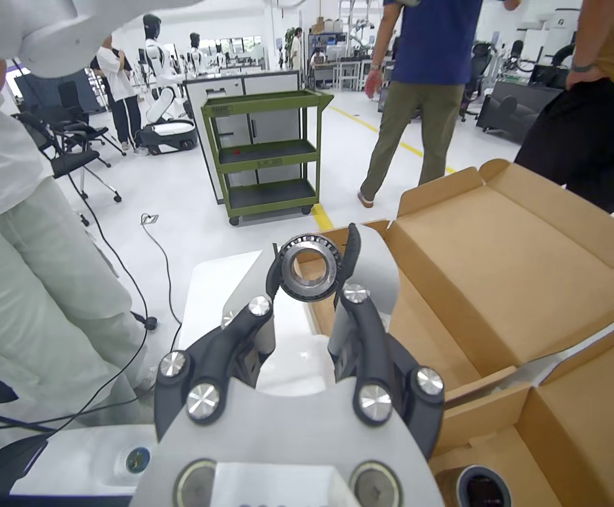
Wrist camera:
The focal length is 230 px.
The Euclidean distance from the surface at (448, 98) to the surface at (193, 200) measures one hundred ninety-one centimetres.
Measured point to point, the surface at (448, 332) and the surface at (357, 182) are one hundred seventy-nine centimetres apart.
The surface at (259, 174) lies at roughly one hundred seventy-eight centimetres from the camera.
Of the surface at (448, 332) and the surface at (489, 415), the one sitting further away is the surface at (448, 332).
